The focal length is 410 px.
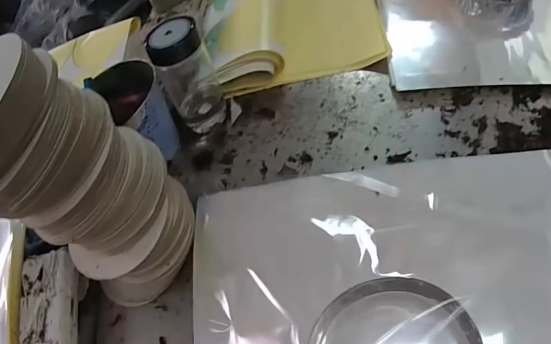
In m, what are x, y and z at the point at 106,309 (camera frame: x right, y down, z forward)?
(-0.255, 0.182, 0.542)

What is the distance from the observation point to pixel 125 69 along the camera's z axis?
2.221 feet

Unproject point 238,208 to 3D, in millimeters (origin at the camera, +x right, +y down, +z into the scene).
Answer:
(-50, 47, 546)

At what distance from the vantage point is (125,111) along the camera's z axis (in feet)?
1.761

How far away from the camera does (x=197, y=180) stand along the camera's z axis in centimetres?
61.7

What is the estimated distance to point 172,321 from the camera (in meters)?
0.505

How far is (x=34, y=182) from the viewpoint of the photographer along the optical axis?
0.317m

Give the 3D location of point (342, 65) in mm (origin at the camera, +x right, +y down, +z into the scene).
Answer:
(104, -180, 674)

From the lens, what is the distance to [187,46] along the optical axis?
0.535 m

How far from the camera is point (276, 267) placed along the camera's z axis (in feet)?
1.496

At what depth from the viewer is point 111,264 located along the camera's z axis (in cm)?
44.9

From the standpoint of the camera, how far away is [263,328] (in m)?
0.416
